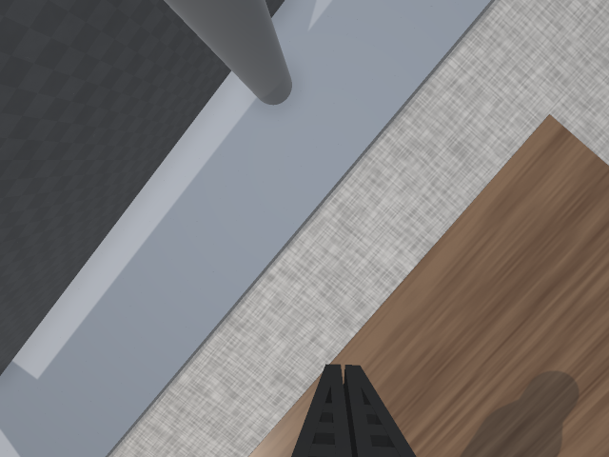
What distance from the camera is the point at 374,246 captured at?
0.803 ft

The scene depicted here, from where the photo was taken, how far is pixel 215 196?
3.282ft

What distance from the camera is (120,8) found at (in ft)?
1.55

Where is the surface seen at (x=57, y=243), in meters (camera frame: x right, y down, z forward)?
(-0.476, 0.028, 0.797)

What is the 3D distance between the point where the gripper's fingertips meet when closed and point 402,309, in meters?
0.15

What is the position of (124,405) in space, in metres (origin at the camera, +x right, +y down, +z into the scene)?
(-0.480, 0.470, 1.099)

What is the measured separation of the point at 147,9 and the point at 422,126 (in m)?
0.44

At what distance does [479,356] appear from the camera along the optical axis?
25.3cm

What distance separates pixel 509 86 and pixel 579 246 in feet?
0.33

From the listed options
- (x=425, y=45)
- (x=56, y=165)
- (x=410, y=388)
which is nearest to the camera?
(x=410, y=388)

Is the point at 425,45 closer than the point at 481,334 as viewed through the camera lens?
No

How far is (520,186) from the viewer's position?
23.6 cm

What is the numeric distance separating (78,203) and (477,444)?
73.5 cm

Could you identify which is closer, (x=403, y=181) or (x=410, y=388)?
(x=403, y=181)

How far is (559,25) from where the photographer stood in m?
0.22

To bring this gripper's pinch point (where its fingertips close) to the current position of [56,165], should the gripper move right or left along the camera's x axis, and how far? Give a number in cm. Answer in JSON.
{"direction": "left", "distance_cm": 36.6}

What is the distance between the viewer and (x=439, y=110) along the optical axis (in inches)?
9.09

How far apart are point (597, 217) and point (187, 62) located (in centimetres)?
67.5

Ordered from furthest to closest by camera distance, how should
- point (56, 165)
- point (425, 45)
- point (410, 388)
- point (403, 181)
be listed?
point (425, 45) → point (56, 165) → point (410, 388) → point (403, 181)

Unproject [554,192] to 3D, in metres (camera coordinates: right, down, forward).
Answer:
(0.142, -0.020, 0.236)

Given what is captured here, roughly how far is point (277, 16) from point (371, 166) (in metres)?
0.83

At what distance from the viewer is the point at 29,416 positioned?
43.87 inches

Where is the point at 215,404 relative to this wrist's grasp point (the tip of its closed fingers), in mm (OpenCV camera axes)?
(-66, 73, 160)

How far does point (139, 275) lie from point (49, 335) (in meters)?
0.30

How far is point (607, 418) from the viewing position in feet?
0.84

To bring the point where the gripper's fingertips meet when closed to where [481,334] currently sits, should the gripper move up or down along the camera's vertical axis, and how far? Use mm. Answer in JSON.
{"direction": "down", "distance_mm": 25}

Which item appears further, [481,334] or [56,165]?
[56,165]
